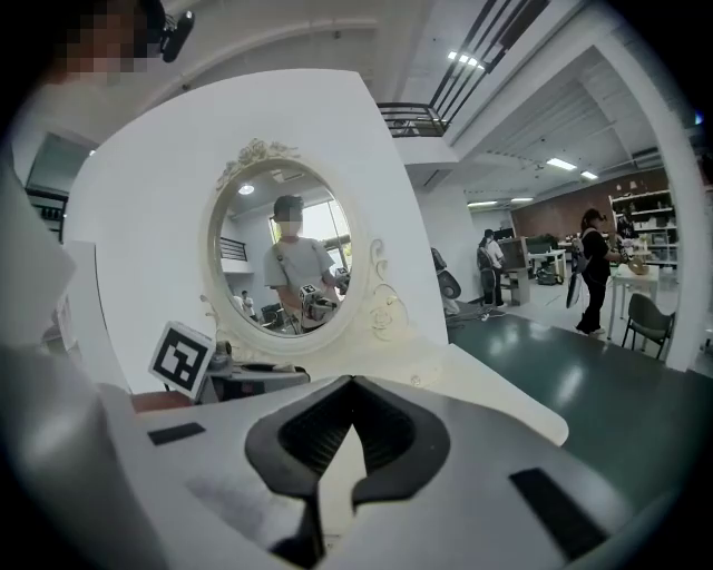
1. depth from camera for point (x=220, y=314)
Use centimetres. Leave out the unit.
44.7
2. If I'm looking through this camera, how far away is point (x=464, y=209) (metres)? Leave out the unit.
3.090
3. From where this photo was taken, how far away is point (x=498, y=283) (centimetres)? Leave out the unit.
258.1
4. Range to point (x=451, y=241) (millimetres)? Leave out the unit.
3129
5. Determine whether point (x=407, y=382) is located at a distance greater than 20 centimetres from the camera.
Yes.
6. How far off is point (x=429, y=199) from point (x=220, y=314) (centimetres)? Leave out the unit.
373.5
